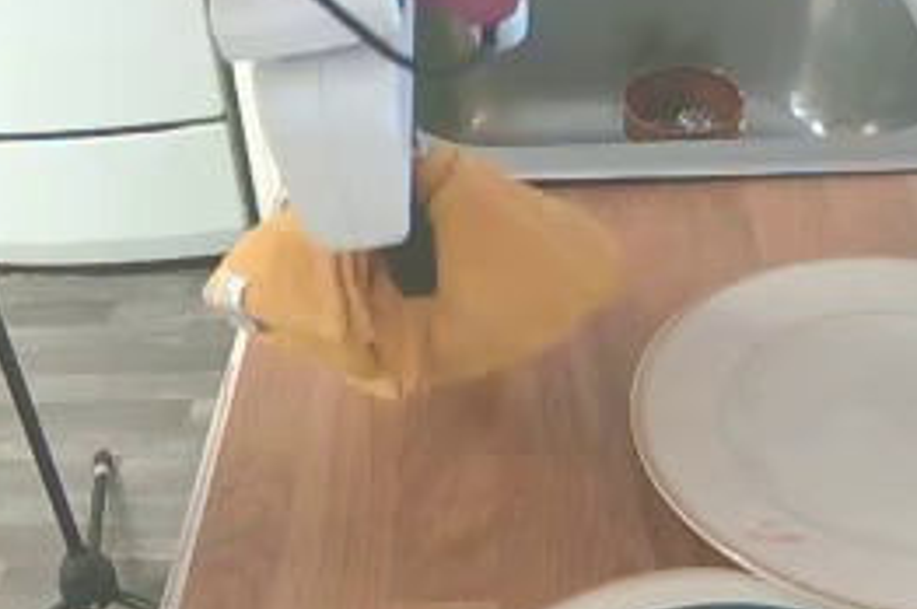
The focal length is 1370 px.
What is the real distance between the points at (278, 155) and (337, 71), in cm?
3.7
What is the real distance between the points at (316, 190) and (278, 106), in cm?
3.4
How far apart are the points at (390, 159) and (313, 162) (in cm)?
2.7
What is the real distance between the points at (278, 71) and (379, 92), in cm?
3.6
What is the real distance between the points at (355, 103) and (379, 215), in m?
0.045
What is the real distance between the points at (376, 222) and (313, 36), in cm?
7.3
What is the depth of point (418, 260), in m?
0.614
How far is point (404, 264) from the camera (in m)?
0.616
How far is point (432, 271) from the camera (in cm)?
61.9
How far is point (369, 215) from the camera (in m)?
0.488
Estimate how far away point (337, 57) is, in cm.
46.9
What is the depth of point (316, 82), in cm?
46.8
